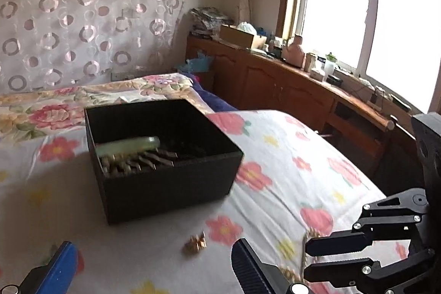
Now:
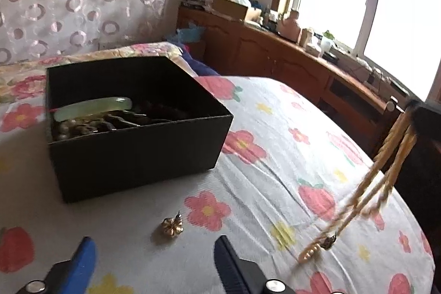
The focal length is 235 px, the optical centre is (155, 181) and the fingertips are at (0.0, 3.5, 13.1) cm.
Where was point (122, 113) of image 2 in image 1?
[156, 152]
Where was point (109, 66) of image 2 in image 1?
[138, 109]
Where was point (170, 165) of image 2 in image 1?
[194, 194]
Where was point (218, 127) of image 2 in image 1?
[232, 164]
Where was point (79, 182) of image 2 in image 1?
[123, 208]
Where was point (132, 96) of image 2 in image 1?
[159, 135]
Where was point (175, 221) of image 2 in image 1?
[200, 238]
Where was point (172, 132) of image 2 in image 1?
[197, 169]
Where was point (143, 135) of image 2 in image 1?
[175, 171]
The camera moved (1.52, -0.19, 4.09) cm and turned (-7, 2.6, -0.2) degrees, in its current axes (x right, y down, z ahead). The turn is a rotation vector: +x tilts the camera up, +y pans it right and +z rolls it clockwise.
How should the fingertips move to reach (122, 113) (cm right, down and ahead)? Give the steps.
In image 1: (156, 152)
Lens distortion: small
With the camera's turn undone = (156, 152) rotated by (7, -2.6, 0.2) degrees = (145, 122)
Parallax in x = 145 - 122 = 23 px
Pixels from centre = 145 - 155 = -10 px
Depth = (focal length × move right - pixels from centre × move ahead) / parallax = (235 × 1.52 - (-10) × 4.09) / 23 = (357.2 - (-40.9)) / 23 = 398.1 / 23 = 17.3 cm
Right of the camera ≈ -2.5 cm
Down from the camera ≈ -5.2 cm
From the fingertips = (right, down, depth) - fingertips = (-2.5, -5.2, 17.3) - (0.0, 3.5, 13.1) = (-2.5, -8.7, 4.2) cm
Between the fingers? no
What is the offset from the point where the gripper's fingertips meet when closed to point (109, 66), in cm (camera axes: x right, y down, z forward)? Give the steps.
In image 1: (138, 109)
Lens distortion: too large to triangulate
Depth by eye ≈ 21.2 cm
Right of the camera ≈ -4.6 cm
Down from the camera ≈ -11.5 cm
From the fingertips = (right, down, depth) - fingertips = (-4.6, -11.5, 21.2) - (0.0, 3.5, 13.1) = (-4.6, -15.0, 8.1) cm
Between the fingers? no
